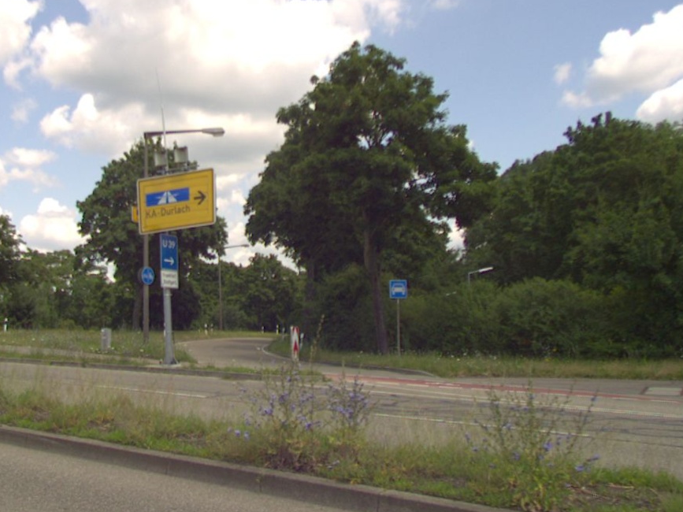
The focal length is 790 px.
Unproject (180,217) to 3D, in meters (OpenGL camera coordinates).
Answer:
(-4.07, 0.94, -19.47)

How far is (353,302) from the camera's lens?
38234 mm

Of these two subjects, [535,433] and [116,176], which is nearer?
[535,433]

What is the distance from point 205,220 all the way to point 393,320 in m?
16.3

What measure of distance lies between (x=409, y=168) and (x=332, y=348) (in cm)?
1247

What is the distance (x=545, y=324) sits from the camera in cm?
2838

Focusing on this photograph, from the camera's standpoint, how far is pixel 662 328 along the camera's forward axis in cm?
2559

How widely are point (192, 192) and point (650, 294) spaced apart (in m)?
14.7

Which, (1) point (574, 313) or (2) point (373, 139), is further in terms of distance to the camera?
(2) point (373, 139)

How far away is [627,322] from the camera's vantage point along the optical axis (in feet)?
88.9

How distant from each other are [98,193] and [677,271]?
3977 centimetres

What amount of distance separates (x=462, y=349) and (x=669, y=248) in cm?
868

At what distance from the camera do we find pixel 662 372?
23.3 metres

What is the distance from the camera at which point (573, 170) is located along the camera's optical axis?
150 ft

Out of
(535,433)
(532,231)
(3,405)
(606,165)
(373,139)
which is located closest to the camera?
(3,405)

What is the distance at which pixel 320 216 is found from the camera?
116 ft

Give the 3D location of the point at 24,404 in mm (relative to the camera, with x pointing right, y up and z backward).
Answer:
(-3524, -1610, -8274)

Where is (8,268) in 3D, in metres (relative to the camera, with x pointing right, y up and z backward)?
(-26.81, -0.90, -59.98)

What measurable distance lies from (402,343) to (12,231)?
40.7 meters

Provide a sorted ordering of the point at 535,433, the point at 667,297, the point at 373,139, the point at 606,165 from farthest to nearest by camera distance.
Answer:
the point at 606,165 > the point at 373,139 > the point at 667,297 > the point at 535,433

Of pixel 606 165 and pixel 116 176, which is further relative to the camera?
pixel 116 176

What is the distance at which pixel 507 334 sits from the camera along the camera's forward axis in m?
29.3

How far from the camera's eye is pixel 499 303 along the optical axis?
3068 cm
